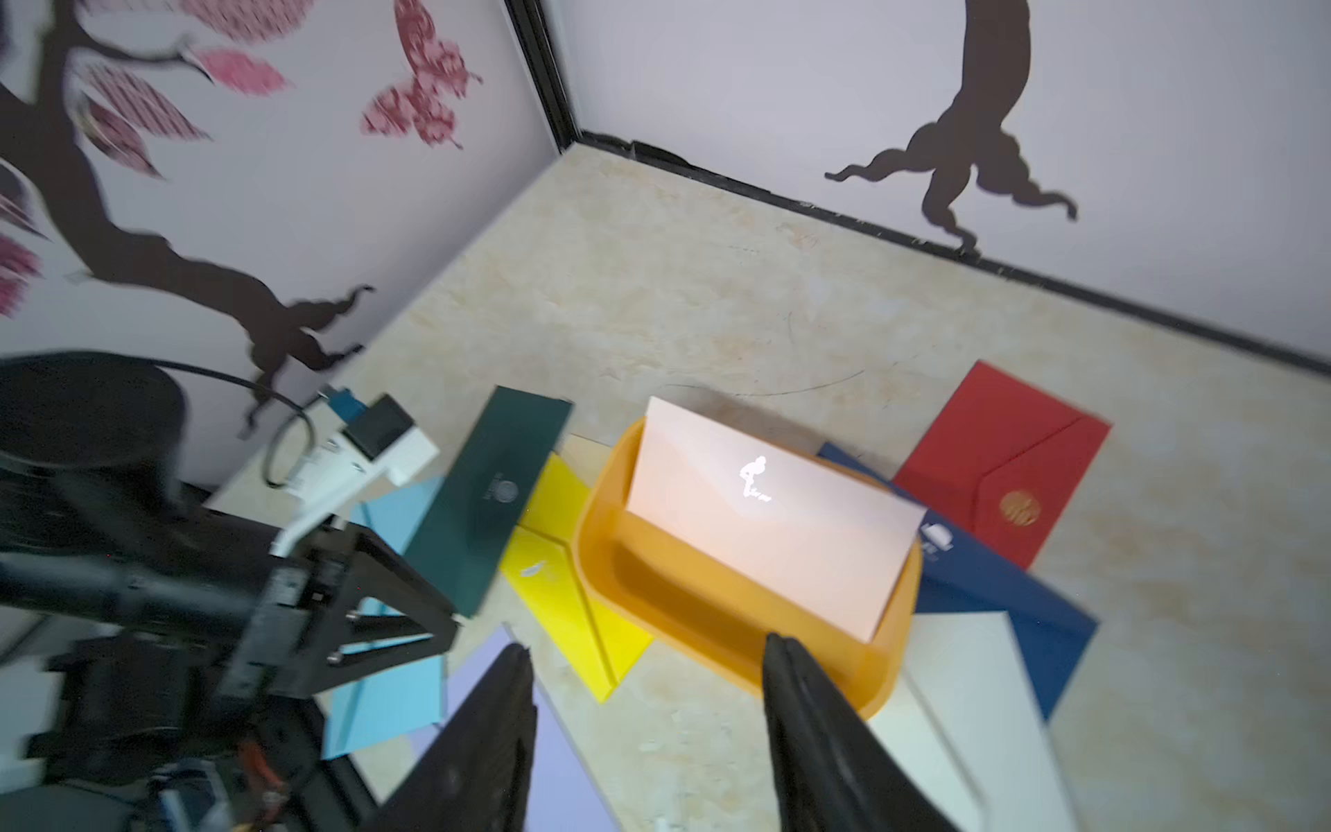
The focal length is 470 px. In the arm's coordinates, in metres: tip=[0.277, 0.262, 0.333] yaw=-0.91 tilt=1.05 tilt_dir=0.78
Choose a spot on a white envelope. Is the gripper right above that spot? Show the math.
White envelope: at (963, 668)
Going straight down, the gripper lands at: (738, 711)
Offset right in the image ≈ 0.166 m
Offset up in the image ≈ 0.024 m
Image right, in the arm's axes = (cos(yaw), sin(yaw)) = (cos(-0.91), sin(-0.91)) = (0.614, -0.790)
Image up, in the arm's axes = (-sin(yaw), cos(yaw)) = (0.790, 0.614)
Move = offset right × image right + offset up × image up = 0.166 × (0.614, -0.790) + 0.024 × (0.790, 0.614) = (0.121, -0.116) m
New position = tip + move = (0.277, 0.262) + (0.121, -0.116) = (0.398, 0.146) m
Length of the move = √(0.121² + (-0.116)²) = 0.168 m
Lined up (within 0.02 m)? 0.168 ≥ 0.02, so no
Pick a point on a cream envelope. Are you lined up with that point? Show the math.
Cream envelope: at (801, 527)
Going straight down, the gripper lands at: (738, 711)
Offset right in the image ≈ 0.062 m
Offset up in the image ≈ 0.109 m
Image right, in the arm's axes = (cos(yaw), sin(yaw)) = (cos(-0.91), sin(-0.91)) = (0.614, -0.790)
Image up, in the arm's axes = (-sin(yaw), cos(yaw)) = (0.790, 0.614)
Move = offset right × image right + offset up × image up = 0.062 × (0.614, -0.790) + 0.109 × (0.790, 0.614) = (0.124, 0.018) m
New position = tip + move = (0.277, 0.262) + (0.124, 0.018) = (0.401, 0.280) m
Length of the move = √(0.124² + 0.018²) = 0.125 m
Lined up (within 0.02 m)? 0.125 ≥ 0.02, so no
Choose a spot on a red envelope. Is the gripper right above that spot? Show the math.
Red envelope: at (995, 466)
Going straight down, the gripper lands at: (738, 711)
Offset right in the image ≈ 0.238 m
Offset up in the image ≈ 0.168 m
Image right, in the arm's axes = (cos(yaw), sin(yaw)) = (cos(-0.91), sin(-0.91)) = (0.614, -0.790)
Image up, in the arm's axes = (-sin(yaw), cos(yaw)) = (0.790, 0.614)
Move = offset right × image right + offset up × image up = 0.238 × (0.614, -0.790) + 0.168 × (0.790, 0.614) = (0.279, -0.085) m
New position = tip + move = (0.277, 0.262) + (0.279, -0.085) = (0.556, 0.177) m
Length of the move = √(0.279² + (-0.085)²) = 0.292 m
Lined up (within 0.02 m)? 0.292 ≥ 0.02, so no
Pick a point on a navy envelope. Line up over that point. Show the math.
Navy envelope: at (972, 579)
Going straight down, the gripper lands at: (738, 711)
Offset right in the image ≈ 0.190 m
Offset up in the image ≈ 0.082 m
Image right, in the arm's axes = (cos(yaw), sin(yaw)) = (cos(-0.91), sin(-0.91)) = (0.614, -0.790)
Image up, in the arm's axes = (-sin(yaw), cos(yaw)) = (0.790, 0.614)
Move = offset right × image right + offset up × image up = 0.190 × (0.614, -0.790) + 0.082 × (0.790, 0.614) = (0.181, -0.100) m
New position = tip + move = (0.277, 0.262) + (0.181, -0.100) = (0.458, 0.162) m
Length of the move = √(0.181² + (-0.100)²) = 0.207 m
Lined up before moving (within 0.02 m)? 0.207 ≥ 0.02, so no
